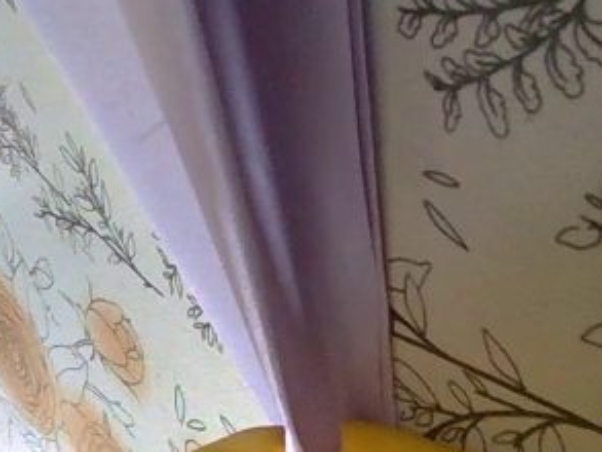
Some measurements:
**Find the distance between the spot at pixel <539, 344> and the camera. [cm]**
7.1 cm

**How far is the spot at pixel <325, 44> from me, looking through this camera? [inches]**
2.9 in

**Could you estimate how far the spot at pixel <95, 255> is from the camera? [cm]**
13.5 cm

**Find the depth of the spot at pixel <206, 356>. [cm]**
11.8 cm

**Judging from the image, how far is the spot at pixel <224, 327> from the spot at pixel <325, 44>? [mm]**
48 mm

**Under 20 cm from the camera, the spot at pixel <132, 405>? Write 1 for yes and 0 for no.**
1

